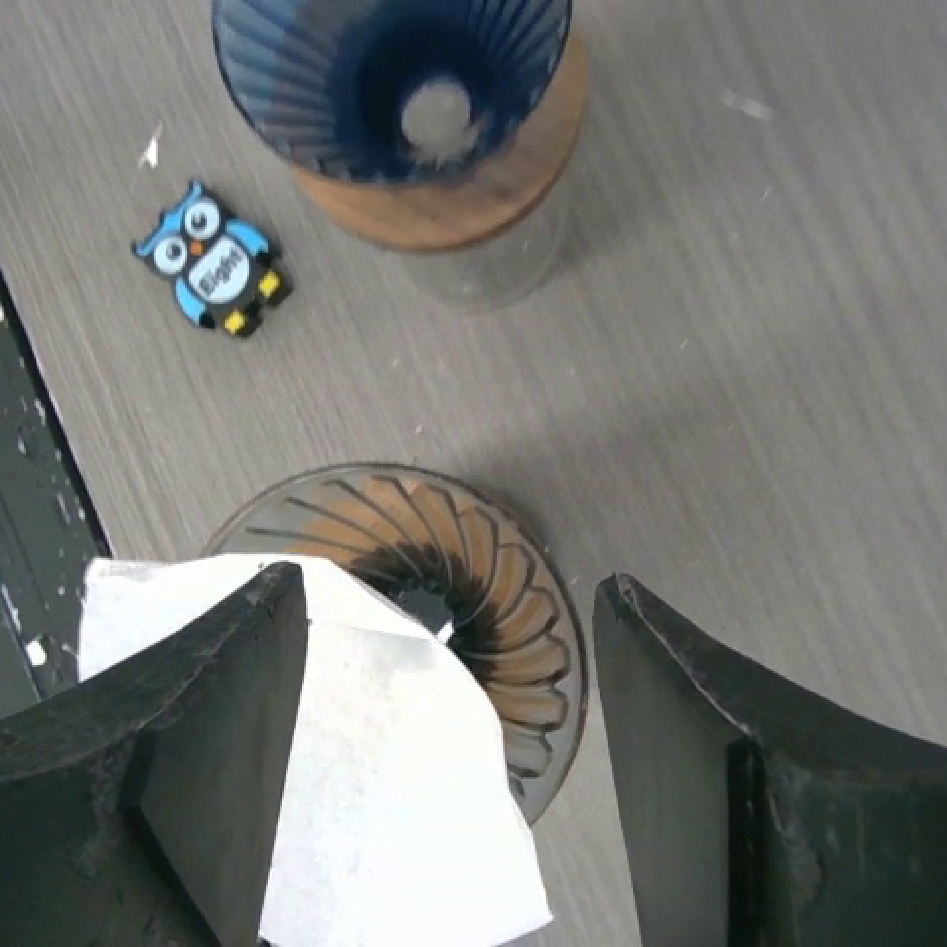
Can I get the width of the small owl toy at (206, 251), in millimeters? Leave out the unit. 67
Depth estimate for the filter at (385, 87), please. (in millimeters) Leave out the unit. 281
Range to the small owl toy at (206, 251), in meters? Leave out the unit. 0.41
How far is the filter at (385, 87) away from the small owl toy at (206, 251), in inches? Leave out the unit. 6
